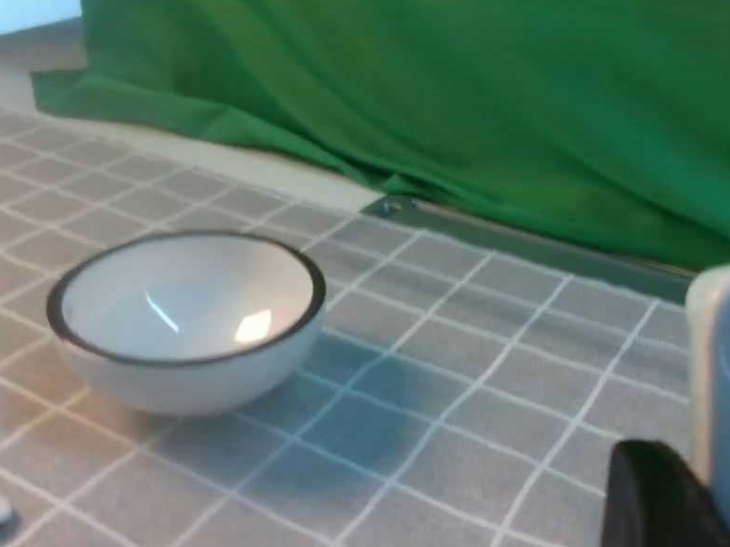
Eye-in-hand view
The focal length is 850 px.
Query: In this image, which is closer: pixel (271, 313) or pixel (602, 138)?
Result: Pixel (271, 313)
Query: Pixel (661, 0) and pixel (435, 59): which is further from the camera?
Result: Pixel (435, 59)
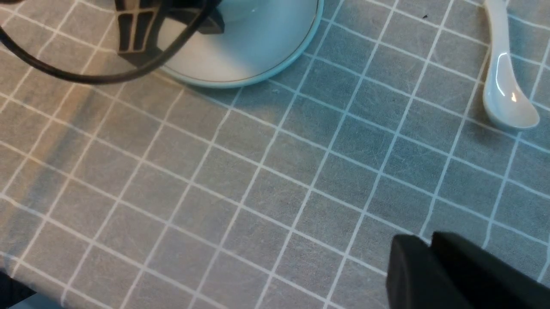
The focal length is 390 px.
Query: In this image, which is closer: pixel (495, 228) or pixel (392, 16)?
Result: Pixel (495, 228)
